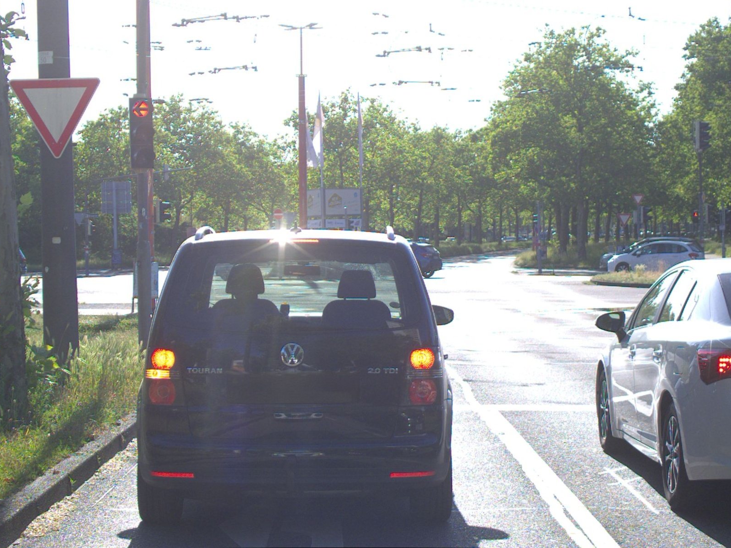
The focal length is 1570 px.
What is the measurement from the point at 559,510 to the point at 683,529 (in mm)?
823

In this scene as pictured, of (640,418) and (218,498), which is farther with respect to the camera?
(640,418)

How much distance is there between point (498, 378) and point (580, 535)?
34.2ft

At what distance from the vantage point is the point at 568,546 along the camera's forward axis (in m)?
8.09

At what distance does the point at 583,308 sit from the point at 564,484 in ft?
98.1

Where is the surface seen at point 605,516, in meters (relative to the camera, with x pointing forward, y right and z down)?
(8.91, 1.36, 1.37)

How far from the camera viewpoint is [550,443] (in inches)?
487

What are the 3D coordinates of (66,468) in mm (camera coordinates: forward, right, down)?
(9980, -1908, 1236)

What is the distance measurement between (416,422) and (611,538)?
124 cm

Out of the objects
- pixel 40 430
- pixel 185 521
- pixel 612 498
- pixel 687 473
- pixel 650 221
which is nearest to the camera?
pixel 185 521

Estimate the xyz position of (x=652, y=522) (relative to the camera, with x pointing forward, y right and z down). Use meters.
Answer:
(8.87, 1.62, 1.39)

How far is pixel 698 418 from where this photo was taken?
868 centimetres

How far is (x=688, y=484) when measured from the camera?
29.6 feet

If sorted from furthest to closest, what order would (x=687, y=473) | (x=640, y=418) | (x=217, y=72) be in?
(x=217, y=72), (x=640, y=418), (x=687, y=473)

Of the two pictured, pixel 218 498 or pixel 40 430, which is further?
pixel 40 430

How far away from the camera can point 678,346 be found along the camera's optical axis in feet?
30.3

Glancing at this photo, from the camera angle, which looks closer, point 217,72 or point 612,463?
point 612,463

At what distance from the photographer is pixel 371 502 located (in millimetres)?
8149

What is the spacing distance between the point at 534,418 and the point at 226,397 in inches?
261

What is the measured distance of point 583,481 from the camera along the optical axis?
10.4 meters

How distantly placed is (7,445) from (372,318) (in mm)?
3586

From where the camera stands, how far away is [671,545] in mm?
8213

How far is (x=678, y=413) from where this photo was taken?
939 cm
